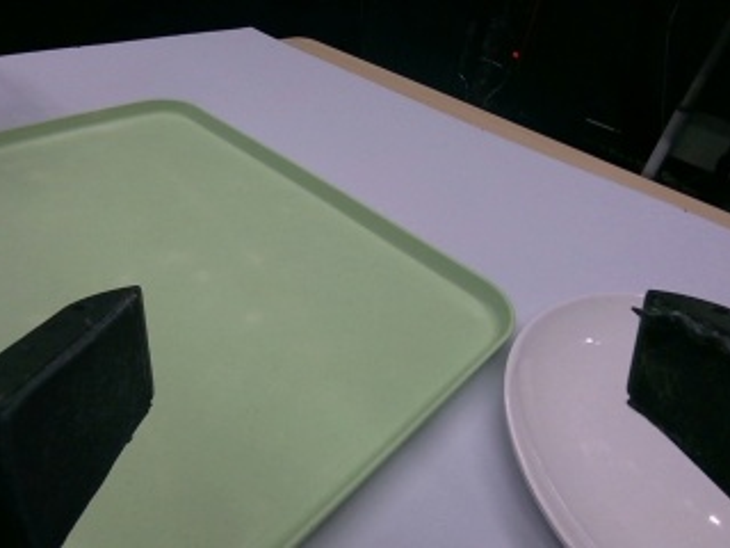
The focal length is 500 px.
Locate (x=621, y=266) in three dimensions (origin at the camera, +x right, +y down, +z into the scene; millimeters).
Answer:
(181, -6, 357)

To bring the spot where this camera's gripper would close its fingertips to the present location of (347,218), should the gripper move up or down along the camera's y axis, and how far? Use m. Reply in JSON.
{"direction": "up", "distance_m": 0.046}

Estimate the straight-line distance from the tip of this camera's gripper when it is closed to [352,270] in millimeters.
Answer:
196

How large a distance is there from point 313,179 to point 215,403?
200 millimetres

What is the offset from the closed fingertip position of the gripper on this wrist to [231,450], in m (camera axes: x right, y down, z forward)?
(-0.060, 0.068, 0.093)

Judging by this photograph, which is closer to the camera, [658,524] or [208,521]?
[208,521]

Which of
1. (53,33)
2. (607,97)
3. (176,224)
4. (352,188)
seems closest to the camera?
(176,224)

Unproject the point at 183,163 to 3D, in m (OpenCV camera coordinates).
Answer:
(-0.143, -0.087, 0.386)

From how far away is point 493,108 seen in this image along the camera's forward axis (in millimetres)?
2223

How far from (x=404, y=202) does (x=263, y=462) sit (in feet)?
0.781

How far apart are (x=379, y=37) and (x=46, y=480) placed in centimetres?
181.6

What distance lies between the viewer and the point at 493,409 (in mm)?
245

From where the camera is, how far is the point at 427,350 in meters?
0.265

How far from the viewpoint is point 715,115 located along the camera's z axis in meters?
1.424

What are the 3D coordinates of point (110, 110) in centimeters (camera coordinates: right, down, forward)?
(-22.2, -14.2, 42.2)

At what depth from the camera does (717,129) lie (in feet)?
4.776

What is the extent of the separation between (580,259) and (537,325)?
0.114m

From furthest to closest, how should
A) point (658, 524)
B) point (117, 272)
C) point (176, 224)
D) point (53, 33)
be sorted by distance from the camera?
point (53, 33) → point (176, 224) → point (117, 272) → point (658, 524)

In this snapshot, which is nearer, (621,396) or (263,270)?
(621,396)

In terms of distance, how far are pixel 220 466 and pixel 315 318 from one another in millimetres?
96

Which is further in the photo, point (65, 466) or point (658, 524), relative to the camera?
point (658, 524)

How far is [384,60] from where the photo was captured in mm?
1728

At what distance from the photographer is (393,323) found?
0.911 feet

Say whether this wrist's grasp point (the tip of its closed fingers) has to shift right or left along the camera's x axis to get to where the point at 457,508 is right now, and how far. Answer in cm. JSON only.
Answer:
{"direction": "right", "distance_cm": 3.3}

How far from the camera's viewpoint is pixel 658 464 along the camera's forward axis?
231mm

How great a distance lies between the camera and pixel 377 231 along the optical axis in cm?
34.0

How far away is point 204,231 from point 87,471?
26.6 centimetres
